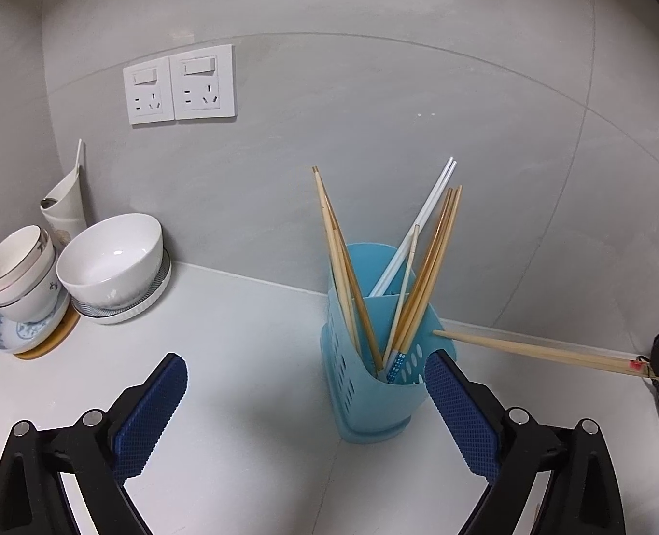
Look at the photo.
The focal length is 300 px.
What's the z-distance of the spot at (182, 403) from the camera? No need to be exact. 29 centimetres
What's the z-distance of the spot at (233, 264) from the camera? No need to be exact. 44 centimetres
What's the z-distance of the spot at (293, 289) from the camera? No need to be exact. 44 centimetres
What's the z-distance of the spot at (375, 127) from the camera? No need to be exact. 27 centimetres
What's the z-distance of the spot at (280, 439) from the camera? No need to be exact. 28 centimetres
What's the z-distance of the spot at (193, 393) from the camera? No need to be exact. 30 centimetres
